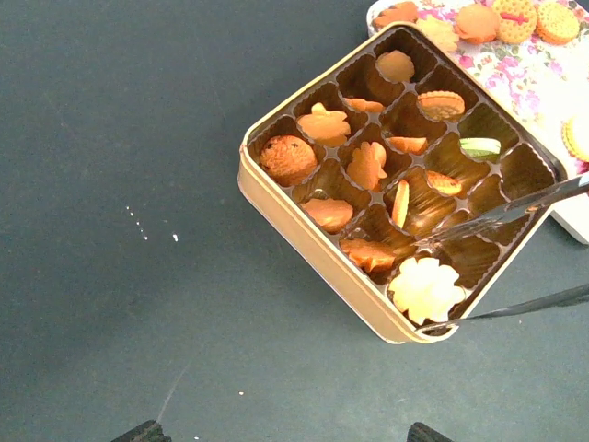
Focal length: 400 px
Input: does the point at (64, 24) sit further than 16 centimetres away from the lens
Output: yes
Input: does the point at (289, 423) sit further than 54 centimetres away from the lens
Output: no
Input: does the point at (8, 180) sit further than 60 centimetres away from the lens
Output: no
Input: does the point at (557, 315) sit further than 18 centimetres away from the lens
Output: yes
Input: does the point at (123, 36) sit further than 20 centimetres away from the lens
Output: yes
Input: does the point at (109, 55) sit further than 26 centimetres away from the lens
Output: yes
